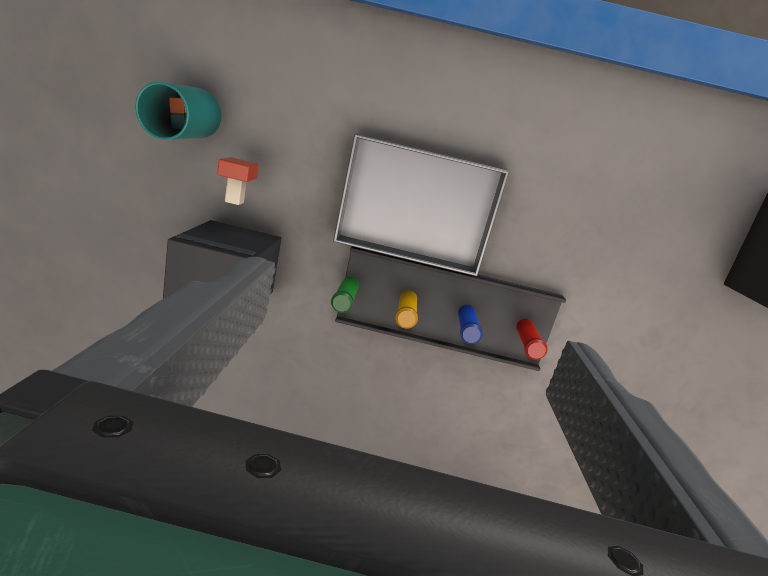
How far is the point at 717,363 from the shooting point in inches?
29.12

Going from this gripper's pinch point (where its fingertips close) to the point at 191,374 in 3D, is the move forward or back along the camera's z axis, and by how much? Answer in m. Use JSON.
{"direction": "back", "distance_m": 0.064}

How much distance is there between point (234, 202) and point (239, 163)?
5.3cm

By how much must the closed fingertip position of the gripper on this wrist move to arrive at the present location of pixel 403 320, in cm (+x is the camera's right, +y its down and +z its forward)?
(1.5, 2.8, 47.5)

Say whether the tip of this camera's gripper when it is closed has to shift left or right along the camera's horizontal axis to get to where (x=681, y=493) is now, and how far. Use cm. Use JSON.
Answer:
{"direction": "right", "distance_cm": 5.3}

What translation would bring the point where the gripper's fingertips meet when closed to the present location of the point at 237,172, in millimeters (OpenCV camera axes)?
(-196, -162, 435)

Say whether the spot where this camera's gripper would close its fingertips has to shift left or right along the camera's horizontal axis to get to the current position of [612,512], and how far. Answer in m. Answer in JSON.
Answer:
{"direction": "right", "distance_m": 0.047}

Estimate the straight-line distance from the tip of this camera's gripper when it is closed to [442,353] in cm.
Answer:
59.7

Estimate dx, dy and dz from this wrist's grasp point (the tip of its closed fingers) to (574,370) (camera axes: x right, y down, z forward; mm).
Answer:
(54, 13, -16)

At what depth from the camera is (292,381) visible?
807mm

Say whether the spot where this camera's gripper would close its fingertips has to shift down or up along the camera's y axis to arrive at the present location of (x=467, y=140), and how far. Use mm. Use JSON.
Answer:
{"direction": "up", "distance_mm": 216}

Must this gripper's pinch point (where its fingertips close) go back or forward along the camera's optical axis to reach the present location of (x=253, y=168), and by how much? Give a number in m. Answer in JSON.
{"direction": "forward", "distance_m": 0.450}

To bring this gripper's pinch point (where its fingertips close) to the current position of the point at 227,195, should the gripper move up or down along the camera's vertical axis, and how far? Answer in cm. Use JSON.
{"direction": "up", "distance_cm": 13.7}

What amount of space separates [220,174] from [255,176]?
0.047 m

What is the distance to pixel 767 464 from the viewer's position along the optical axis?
2.581ft

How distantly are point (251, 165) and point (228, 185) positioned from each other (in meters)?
0.041

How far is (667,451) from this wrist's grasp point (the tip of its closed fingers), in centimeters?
9.1

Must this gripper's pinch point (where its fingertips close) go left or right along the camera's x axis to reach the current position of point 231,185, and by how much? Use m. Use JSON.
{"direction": "left", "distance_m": 0.209}

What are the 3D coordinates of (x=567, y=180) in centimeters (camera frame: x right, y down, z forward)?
(25.2, -14.8, 67.3)

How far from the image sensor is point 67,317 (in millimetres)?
802
